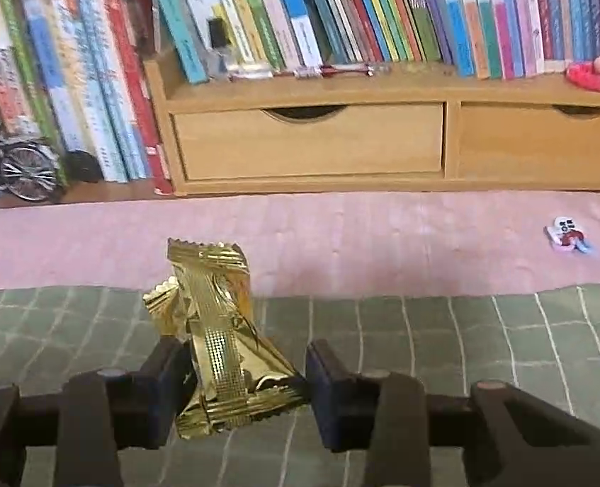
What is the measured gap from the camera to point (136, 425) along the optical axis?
8.8cm

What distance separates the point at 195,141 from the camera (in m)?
0.453

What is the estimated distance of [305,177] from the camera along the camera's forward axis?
46.1 cm

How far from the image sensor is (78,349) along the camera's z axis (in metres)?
0.320

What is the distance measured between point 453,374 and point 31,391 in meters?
0.251

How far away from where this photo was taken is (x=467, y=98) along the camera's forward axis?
0.398 metres

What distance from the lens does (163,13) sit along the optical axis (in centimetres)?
42.4

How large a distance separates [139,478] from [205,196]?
0.292 meters

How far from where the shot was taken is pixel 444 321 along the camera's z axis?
312 mm

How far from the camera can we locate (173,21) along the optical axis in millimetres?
427

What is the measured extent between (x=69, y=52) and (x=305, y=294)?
32.4 centimetres

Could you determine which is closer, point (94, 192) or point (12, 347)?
point (12, 347)

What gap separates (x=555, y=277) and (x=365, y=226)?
0.148 metres

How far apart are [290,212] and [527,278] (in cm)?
19.4

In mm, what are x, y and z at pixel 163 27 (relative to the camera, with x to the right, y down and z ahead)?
(-119, -193, 434)

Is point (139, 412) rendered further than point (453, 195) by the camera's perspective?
No

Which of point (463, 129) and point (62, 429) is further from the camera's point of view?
point (463, 129)

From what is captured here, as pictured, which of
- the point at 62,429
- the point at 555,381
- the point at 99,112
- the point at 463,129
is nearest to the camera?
the point at 62,429

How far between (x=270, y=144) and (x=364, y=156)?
82 millimetres

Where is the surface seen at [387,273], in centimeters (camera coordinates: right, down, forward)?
(6.0, 2.0, 35.6)

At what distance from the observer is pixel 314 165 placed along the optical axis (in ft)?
1.494

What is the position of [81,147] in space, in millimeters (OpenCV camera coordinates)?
(-229, -101, 516)

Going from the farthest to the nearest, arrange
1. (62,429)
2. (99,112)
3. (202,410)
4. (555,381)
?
(99,112), (555,381), (202,410), (62,429)
